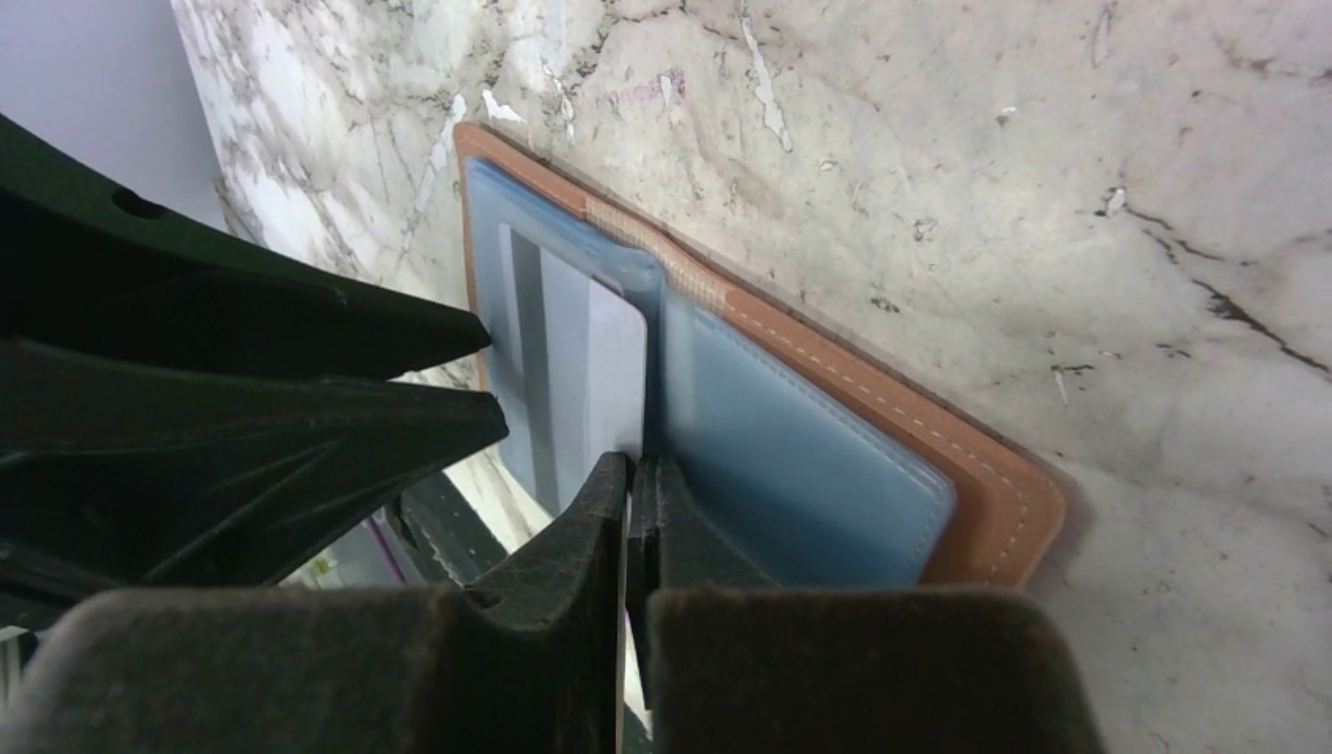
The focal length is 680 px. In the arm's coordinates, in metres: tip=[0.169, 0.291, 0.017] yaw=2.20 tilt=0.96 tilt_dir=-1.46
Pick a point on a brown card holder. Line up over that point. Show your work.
Brown card holder: at (1006, 522)
Where the gripper would land: (667, 453)
Offset right in the picture ~ 0.074 m
Offset up in the picture ~ 0.027 m, ignoring height (the point only appears below the landing spot because of the viewpoint)
Picture right, in the arm's axes = (cos(yaw), sin(yaw)) = (cos(2.20), sin(2.20)) = (-0.589, 0.808)
Picture up, in the arm's axes = (-sin(yaw), cos(yaw)) = (-0.808, -0.589)
Move = offset right * picture right + offset up * picture up = 0.074 * (-0.589, 0.808) + 0.027 * (-0.808, -0.589) = (-0.065, 0.044) m
Target = tip + move = (0.169, 0.291) + (-0.065, 0.044) = (0.104, 0.335) m
Length of the move = sqrt((-0.065)**2 + 0.044**2) = 0.078 m
Lined up before the move (within 0.02 m)? 0.078 >= 0.02, so no
